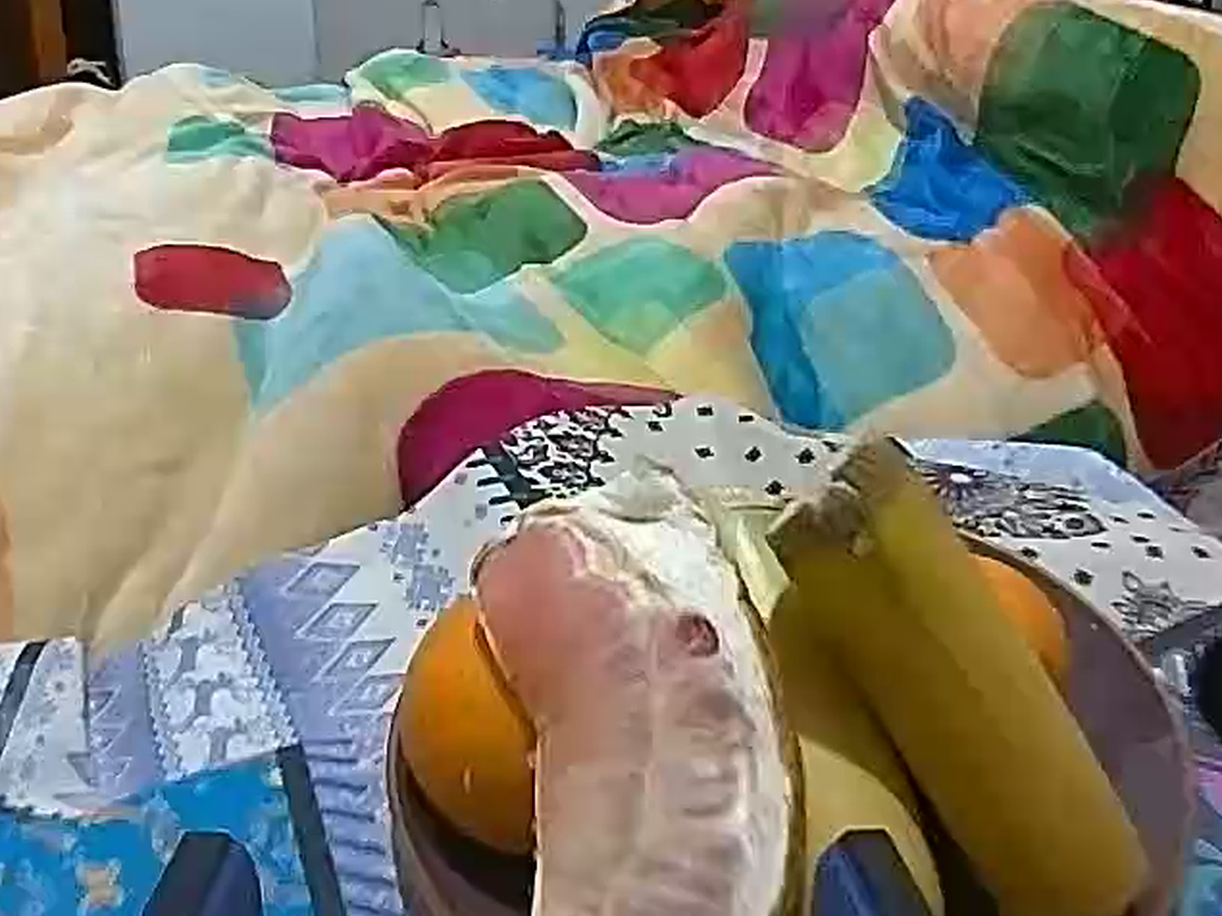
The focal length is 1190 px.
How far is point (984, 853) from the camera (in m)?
0.218
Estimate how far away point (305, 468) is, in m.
0.453
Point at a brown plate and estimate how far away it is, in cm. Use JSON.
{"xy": [1157, 741], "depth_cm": 26.5}
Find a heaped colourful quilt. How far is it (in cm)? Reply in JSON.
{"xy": [343, 278], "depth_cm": 53.7}
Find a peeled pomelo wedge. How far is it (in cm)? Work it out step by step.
Pixel: (653, 782)
Opposite edges: (534, 797), (790, 754)
Span in pixels = √((790 - 534)² + (797 - 754)²) = 260 px
Real span ≈ 4.9 cm
Distance from the camera = focal length × real span / span in pixels = 1190 × 4.9 / 260 = 22.4 cm
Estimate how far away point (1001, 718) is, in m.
0.214
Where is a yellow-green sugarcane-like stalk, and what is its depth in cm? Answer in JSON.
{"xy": [982, 722], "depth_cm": 21.4}
